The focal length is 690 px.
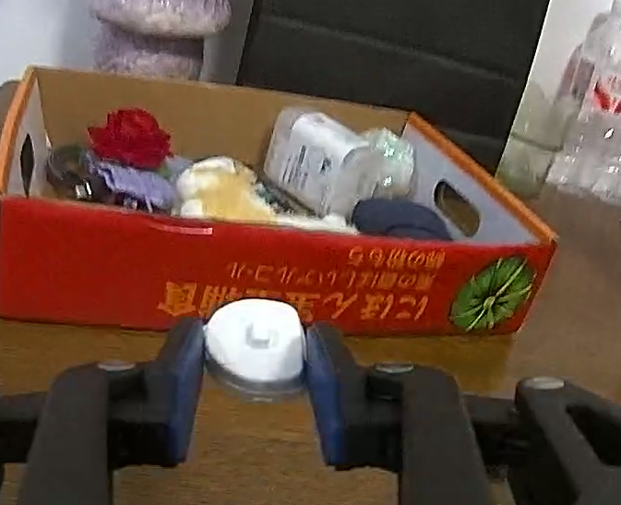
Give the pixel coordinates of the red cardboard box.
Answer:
(268, 286)

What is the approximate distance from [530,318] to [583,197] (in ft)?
1.102

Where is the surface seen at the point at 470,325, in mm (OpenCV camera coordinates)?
(100, 47, 424)

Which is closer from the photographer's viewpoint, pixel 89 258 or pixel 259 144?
pixel 89 258

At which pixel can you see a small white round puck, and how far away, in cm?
(256, 339), 15.2 cm

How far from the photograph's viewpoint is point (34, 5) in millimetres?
638

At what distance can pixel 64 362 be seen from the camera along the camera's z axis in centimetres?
31.9

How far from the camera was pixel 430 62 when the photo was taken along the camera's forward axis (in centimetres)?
59.3

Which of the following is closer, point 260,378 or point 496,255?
point 260,378

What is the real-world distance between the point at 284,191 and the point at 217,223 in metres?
0.218

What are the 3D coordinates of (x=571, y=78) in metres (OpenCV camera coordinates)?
(0.294, -0.187, 0.715)

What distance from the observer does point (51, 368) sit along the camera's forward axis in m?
0.312

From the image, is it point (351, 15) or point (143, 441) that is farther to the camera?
point (351, 15)

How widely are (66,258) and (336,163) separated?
0.776ft

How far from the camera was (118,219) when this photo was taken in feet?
1.035

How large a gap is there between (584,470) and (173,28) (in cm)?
53.3

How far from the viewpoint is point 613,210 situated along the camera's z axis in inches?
29.17

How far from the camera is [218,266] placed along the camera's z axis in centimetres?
34.4

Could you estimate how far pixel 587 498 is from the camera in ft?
0.224
